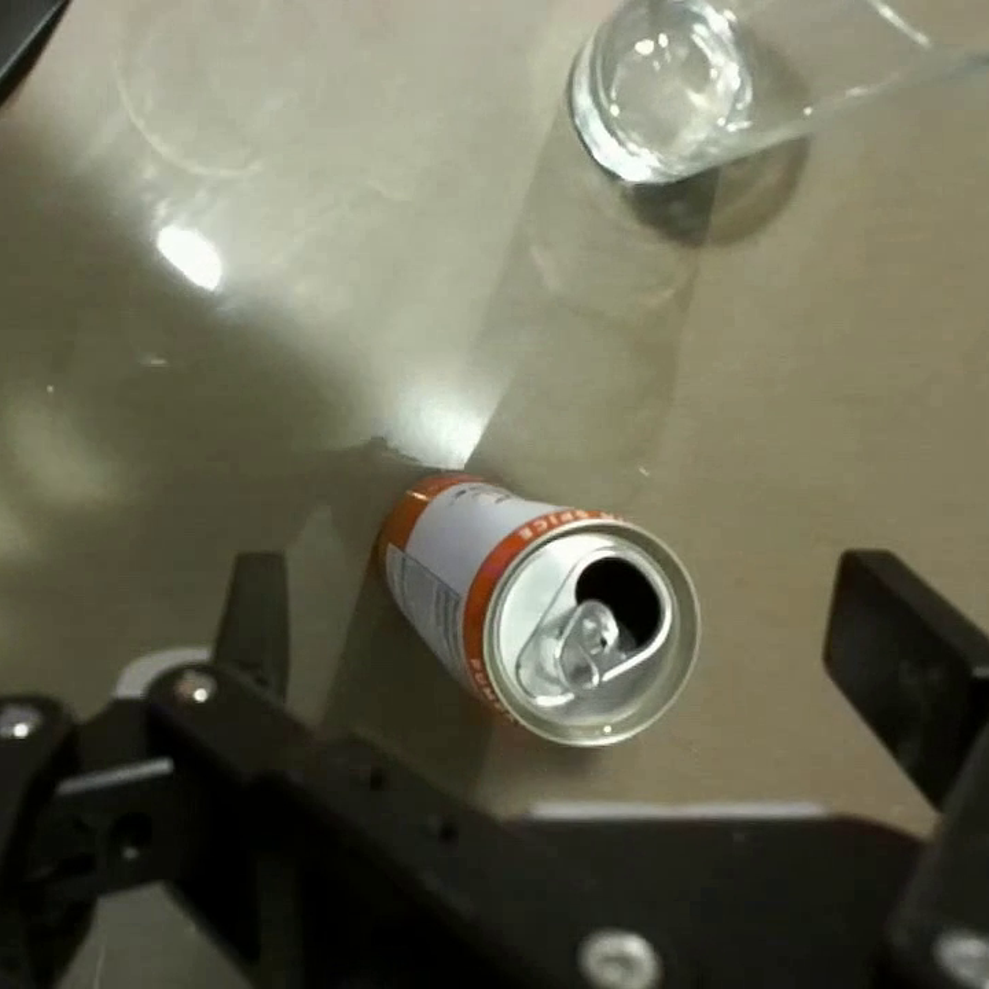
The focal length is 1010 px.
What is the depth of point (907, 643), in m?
0.139
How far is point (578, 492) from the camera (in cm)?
36.9
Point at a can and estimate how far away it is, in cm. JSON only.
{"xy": [540, 609], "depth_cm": 23.6}
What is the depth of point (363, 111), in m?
0.343
